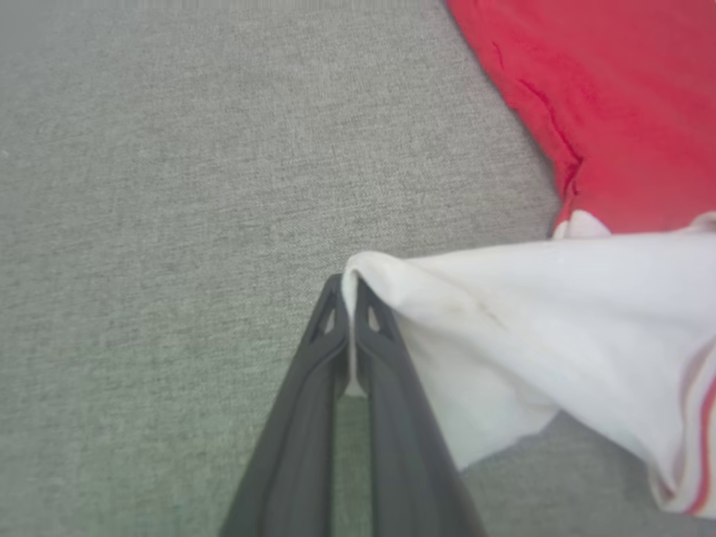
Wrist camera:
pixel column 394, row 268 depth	9.3 cm
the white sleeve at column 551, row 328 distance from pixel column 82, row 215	16.7 cm
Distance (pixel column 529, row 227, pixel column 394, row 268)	5.8 cm
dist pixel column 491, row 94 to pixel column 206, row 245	12.7 cm
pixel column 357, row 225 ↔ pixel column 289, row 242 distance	2.4 cm
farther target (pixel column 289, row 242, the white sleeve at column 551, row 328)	Pixel column 289, row 242
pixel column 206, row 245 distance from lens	12.9 cm
